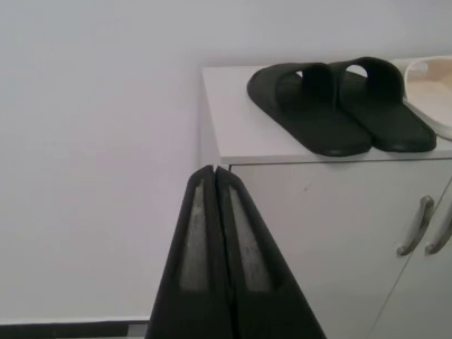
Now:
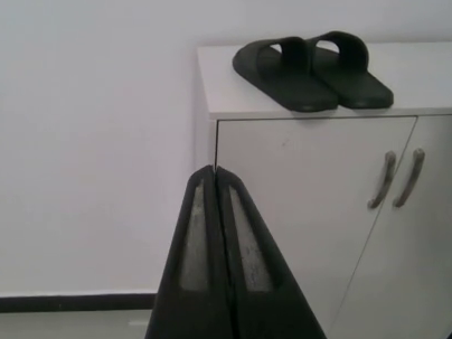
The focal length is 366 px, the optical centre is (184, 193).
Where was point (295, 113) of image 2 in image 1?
[322, 157]
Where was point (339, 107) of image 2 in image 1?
[372, 150]
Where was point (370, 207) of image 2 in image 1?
[400, 254]
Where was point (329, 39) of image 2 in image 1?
[357, 64]
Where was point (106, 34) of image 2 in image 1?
[103, 52]
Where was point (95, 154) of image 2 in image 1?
[92, 180]
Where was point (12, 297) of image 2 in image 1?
[4, 324]
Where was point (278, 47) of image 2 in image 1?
[299, 73]
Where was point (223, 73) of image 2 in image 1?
[235, 101]
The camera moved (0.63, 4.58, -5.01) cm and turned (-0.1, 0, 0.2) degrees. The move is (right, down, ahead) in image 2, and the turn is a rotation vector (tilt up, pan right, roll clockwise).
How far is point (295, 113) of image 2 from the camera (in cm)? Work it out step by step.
In image 1: (322, 157)
Lens distortion: small
Corrected for the turn = (322, 157) rotated by (0.1, 0, -0.2) degrees = (322, 156)
Parallax in y = 156 − 113 = 43 px
Pixels from centre = 156 − 193 = -37 px
Depth = (focal length × move down − pixels from centre × move ahead) ÷ parallax = (366 × 4.58 − (-37) × (-5.01)) ÷ 43 = (1676.28 − 185.37) ÷ 43 = 1490.91 ÷ 43 = 34.7 cm
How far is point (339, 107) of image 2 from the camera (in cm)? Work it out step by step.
In image 1: (372, 150)
Lens distortion: small
Corrected for the turn = (372, 150) rotated by (0.1, 0, -0.2) degrees = (372, 149)
Parallax in y = 149 − 107 = 42 px
Pixels from centre = 149 − 193 = -44 px
Depth = (focal length × move down − pixels from centre × move ahead) ÷ parallax = (366 × 4.58 − (-44) × (-5.01)) ÷ 42 = (1676.28 − 220.44) ÷ 42 = 1455.84 ÷ 42 = 34.7 cm
